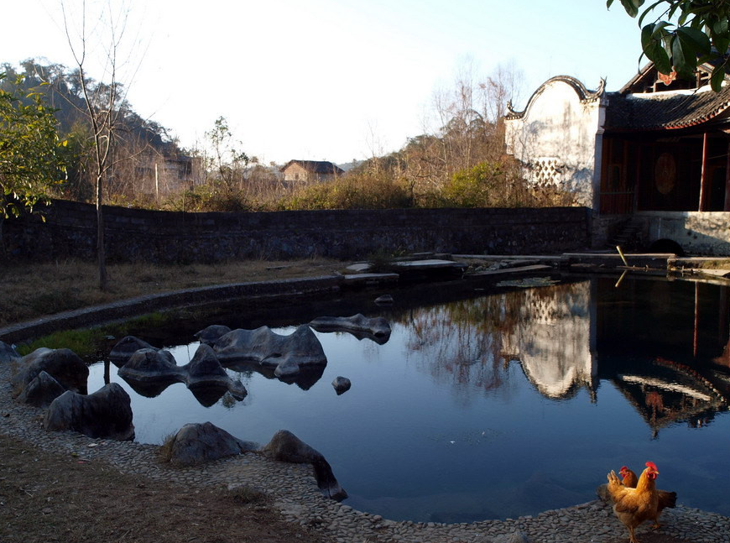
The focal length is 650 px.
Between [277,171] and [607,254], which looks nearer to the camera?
[607,254]

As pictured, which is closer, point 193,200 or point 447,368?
point 447,368

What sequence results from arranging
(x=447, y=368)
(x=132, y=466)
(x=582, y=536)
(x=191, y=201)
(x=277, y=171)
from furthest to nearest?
(x=277, y=171) > (x=191, y=201) > (x=447, y=368) > (x=132, y=466) > (x=582, y=536)

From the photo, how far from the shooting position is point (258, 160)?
21.5 meters

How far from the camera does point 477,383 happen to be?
7.65m

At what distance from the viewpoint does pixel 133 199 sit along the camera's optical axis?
667 inches

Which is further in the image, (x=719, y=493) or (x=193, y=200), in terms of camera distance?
(x=193, y=200)

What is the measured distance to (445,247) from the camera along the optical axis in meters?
19.2

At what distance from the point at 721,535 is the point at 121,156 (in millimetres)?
20729

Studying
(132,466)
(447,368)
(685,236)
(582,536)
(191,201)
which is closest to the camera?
(582,536)

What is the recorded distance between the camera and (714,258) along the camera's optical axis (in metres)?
17.4

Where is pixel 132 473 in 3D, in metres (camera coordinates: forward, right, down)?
(4.40, -1.58, 1.37)

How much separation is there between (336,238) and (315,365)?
30.8ft

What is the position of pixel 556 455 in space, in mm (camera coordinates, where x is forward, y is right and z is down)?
(5530, 1622, 1554)

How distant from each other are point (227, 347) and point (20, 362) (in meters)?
2.62

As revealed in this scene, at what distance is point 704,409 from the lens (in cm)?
666

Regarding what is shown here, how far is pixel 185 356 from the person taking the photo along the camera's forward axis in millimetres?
8739

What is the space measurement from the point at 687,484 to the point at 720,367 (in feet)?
12.6

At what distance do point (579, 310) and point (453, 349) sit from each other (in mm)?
3882

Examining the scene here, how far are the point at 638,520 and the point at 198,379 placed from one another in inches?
201

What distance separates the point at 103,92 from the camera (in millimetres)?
13165

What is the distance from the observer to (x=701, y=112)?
18927mm

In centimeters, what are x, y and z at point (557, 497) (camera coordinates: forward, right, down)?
(475, 140, 164)
